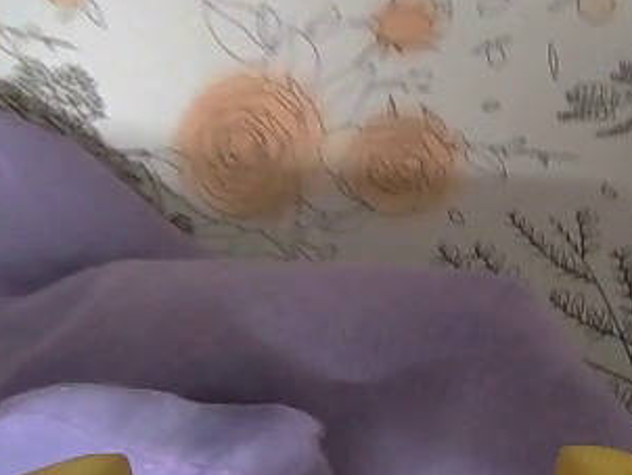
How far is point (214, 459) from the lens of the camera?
0.14 metres

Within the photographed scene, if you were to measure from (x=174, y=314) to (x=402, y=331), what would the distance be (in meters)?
0.04

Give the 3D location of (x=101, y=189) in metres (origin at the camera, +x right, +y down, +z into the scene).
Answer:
(-0.058, -0.013, 0.221)

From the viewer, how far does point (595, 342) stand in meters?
0.20

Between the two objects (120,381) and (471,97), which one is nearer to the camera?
(120,381)

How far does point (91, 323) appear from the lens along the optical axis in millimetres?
163

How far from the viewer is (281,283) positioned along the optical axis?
0.536ft

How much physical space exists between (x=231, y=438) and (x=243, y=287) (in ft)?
0.11

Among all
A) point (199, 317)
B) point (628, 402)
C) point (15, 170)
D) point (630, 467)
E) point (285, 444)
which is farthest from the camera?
point (15, 170)

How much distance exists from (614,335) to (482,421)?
0.06 metres

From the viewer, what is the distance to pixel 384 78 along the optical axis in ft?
0.70

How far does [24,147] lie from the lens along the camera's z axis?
22.4 centimetres

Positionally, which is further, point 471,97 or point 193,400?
point 471,97

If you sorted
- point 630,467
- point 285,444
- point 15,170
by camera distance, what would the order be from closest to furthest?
point 630,467
point 285,444
point 15,170

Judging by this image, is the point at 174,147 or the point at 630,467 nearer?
the point at 630,467

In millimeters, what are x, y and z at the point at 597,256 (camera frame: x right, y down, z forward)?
(68, 4, 197)

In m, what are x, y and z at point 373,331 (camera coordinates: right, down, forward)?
(0.011, 0.017, 0.155)

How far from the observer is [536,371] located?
14.9 cm

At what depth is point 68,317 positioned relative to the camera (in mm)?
167

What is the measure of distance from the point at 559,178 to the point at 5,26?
0.17 meters

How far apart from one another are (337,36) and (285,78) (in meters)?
0.02

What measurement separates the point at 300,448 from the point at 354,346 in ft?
0.08

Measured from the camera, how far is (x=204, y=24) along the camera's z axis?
22.8cm
